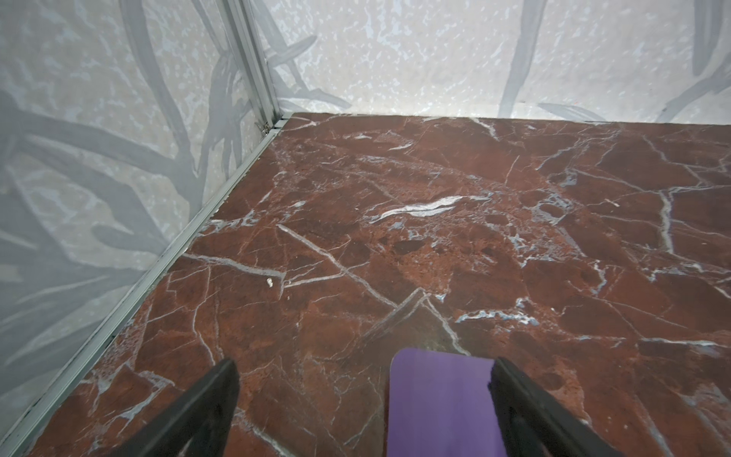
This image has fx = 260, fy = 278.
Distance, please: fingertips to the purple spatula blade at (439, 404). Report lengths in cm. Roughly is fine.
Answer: 6
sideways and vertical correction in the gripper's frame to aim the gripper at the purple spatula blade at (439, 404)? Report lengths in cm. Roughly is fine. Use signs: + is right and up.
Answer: 4, -5
